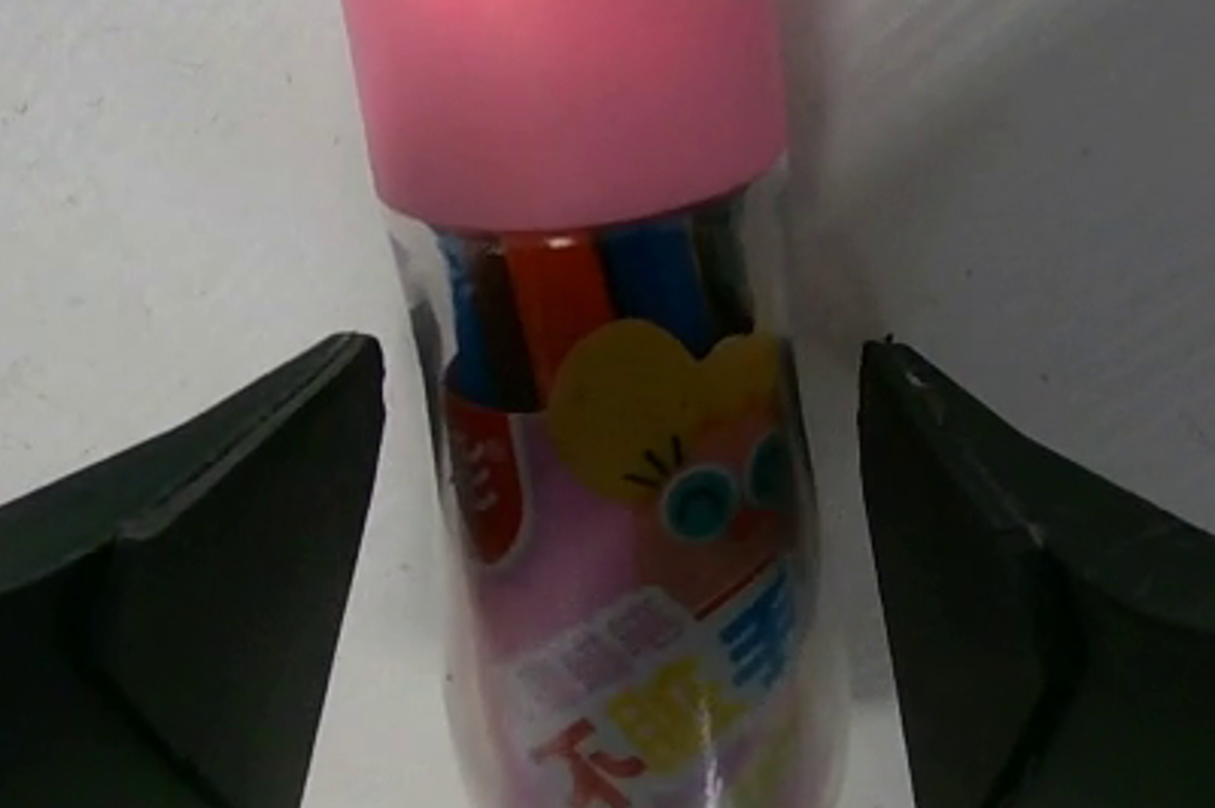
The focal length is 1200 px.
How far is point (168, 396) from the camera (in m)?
0.18
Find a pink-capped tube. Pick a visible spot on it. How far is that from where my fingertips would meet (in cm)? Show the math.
Where the fingertips would meet: at (614, 364), depth ≈ 14.9 cm
Pink-capped tube: at (554, 4), depth ≈ 10.5 cm
Forward = object depth - fingertip depth = 10.5 - 14.9 = -4.4 cm
Right of the fingertips ≈ -0.4 cm
Down from the fingertips ≈ -3.7 cm
Distance = √(forward² + right² + down²) = √((-4.4)² + (-0.4)² + (-3.7)²) = 5.8 cm
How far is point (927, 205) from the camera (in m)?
0.14
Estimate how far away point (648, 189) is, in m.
0.11
